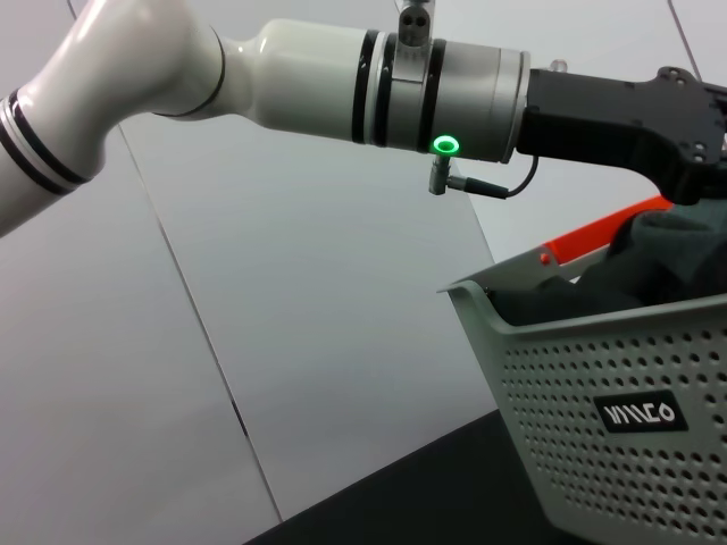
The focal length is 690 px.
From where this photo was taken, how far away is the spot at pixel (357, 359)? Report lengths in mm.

829 millimetres.

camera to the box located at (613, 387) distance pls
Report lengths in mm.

372 millimetres.

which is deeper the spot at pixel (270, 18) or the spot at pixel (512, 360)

The spot at pixel (270, 18).

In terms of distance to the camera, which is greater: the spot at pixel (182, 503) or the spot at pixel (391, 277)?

The spot at pixel (391, 277).

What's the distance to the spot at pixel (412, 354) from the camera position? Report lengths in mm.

858 millimetres.

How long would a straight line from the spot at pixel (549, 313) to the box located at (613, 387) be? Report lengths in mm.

64 millimetres.

